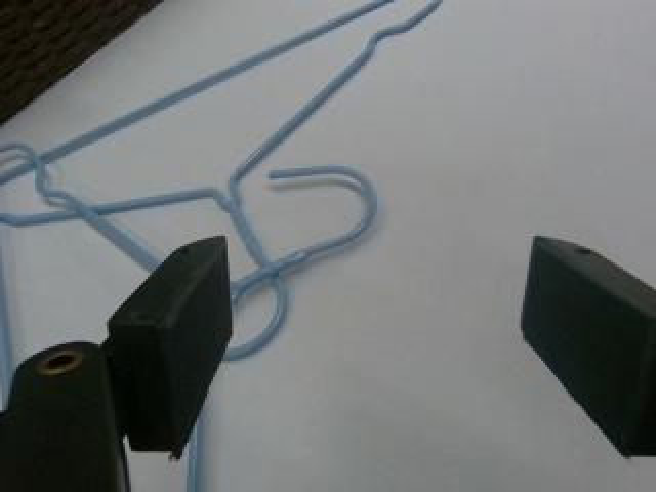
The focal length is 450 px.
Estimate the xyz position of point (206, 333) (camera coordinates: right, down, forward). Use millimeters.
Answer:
(-22, 16, 82)

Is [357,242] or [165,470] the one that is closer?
[165,470]

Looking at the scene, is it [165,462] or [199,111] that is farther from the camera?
[199,111]

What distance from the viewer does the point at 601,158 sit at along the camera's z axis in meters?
0.212

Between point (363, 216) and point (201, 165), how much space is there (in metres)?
0.108

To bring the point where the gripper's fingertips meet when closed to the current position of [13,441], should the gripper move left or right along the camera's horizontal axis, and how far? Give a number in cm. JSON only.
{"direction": "left", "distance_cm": 4.7}

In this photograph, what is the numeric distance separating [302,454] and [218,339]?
10.2 centimetres

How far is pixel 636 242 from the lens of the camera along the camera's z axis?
18.6cm

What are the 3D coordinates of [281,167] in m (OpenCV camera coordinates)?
(-0.026, -0.045, 0.253)

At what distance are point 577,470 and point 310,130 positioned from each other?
20.7 centimetres

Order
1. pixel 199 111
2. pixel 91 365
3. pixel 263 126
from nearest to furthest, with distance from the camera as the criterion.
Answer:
1. pixel 91 365
2. pixel 263 126
3. pixel 199 111

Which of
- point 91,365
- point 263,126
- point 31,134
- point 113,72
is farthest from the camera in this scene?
point 113,72

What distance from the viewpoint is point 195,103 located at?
0.301 meters

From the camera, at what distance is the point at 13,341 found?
225 millimetres

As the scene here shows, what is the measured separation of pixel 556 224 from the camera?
198 mm

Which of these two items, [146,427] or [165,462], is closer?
[146,427]

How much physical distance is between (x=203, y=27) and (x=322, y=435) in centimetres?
32.2

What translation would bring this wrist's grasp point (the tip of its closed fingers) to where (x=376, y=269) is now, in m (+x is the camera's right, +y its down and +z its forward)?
(0.011, 0.004, 0.092)

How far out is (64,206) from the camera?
0.896 feet

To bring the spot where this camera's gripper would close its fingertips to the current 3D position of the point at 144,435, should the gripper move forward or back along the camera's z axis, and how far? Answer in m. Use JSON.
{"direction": "back", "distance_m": 0.042}

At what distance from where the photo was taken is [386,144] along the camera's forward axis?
0.245 metres

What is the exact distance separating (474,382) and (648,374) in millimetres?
108

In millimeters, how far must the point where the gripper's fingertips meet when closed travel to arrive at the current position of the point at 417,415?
83

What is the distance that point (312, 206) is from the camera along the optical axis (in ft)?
0.762

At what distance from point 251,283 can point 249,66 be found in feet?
0.574

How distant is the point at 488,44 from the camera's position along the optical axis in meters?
0.274

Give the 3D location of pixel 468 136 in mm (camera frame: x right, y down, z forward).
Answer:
(75, -59, 237)
